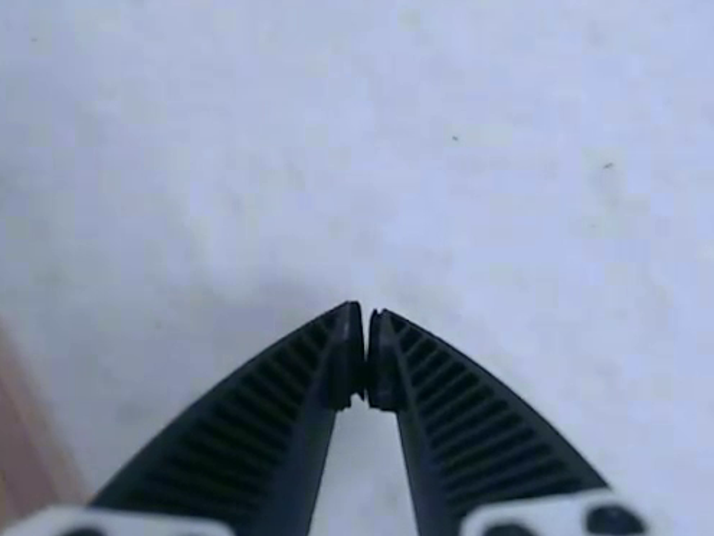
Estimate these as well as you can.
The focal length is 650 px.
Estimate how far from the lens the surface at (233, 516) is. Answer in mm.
83 millimetres
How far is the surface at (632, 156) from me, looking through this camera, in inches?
5.6 inches
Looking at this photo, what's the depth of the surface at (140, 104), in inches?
6.3 inches
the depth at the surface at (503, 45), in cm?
14.7 centimetres
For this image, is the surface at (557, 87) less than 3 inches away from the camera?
No
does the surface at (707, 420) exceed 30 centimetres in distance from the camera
No
